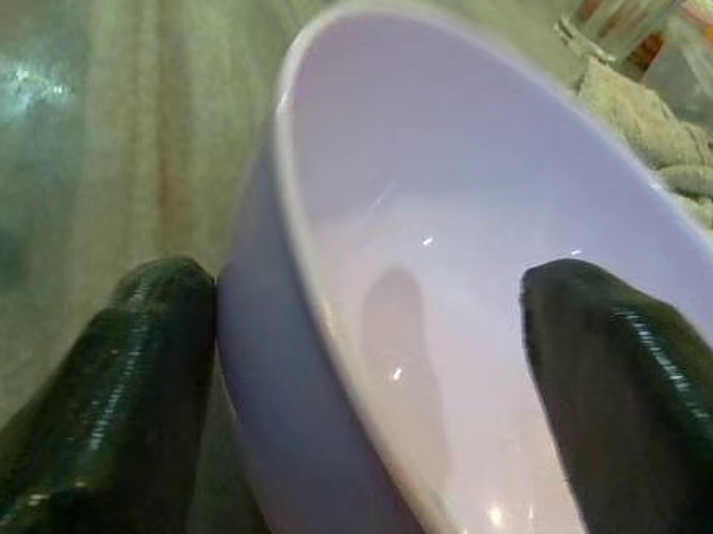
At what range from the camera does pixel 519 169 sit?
17.2cm

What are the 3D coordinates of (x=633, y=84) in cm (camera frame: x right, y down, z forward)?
(20.1, -13.3, 46.9)

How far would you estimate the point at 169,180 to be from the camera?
16.0cm

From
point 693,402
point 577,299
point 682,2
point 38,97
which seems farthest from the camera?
point 682,2

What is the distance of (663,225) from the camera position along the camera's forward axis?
17.9cm

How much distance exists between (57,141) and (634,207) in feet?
0.496

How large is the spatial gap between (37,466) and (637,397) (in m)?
0.060

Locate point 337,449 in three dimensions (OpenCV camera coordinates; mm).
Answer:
(-2, 20, 69)

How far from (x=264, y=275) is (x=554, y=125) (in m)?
0.114

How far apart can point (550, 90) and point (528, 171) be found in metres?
0.022

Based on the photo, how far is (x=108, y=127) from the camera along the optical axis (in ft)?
0.529

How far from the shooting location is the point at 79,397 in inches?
2.47

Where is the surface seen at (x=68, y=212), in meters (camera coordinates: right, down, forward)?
(-0.062, -0.012, 0.137)

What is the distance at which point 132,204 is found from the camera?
148 millimetres

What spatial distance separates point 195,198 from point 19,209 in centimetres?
4.2

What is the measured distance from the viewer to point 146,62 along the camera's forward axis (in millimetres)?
189

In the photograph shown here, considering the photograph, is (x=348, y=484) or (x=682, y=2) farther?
(x=682, y=2)

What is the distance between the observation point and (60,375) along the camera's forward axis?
6.6cm

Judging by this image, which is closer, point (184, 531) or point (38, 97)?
point (184, 531)

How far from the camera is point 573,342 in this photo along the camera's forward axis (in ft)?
0.281

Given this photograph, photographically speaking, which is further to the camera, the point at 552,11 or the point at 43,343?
the point at 552,11

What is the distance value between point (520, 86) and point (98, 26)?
0.124 meters

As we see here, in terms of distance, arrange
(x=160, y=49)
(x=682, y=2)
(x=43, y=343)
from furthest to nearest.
(x=682, y=2) → (x=160, y=49) → (x=43, y=343)
